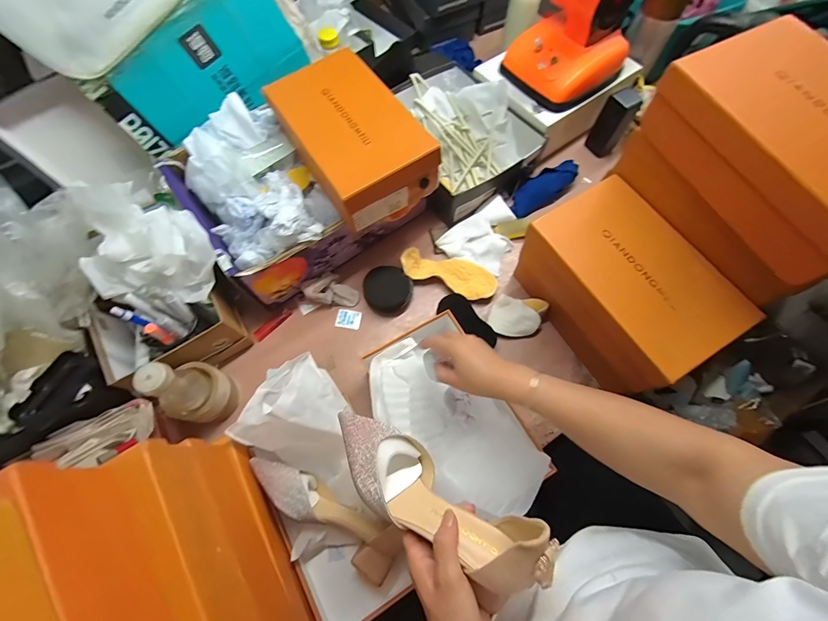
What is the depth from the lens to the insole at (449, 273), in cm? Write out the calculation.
Edges: (400, 256), (496, 290)
True size across the view ≈ 19.5 cm
Apparent size = sqrt((496 - 400)^2 + (290 - 256)^2) = 102 px
Focal length ≈ 360 px
Depth = focal length * true size / apparent size = 360 * 19.5 / 102 = 68.8 cm
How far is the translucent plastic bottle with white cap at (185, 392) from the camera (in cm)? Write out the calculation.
Edges: (134, 389), (237, 390)
True size across the view ≈ 15.8 cm
Apparent size = sqrt((237 - 134)^2 + (390 - 389)^2) = 103 px
Depth = focal length * true size / apparent size = 360 * 15.8 / 103 = 55.2 cm
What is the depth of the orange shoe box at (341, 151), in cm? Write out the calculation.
Edges: (309, 64), (411, 210)
True size across the view ≈ 29.6 cm
Apparent size = sqrt((411 - 309)^2 + (210 - 64)^2) = 178 px
Depth = focal length * true size / apparent size = 360 * 29.6 / 178 = 59.9 cm
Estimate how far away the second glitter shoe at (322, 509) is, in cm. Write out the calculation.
Edges: (252, 456), (391, 568)
True size across the view ≈ 26.0 cm
Apparent size = sqrt((391 - 252)^2 + (568 - 456)^2) = 179 px
Depth = focal length * true size / apparent size = 360 * 26.0 / 179 = 52.3 cm
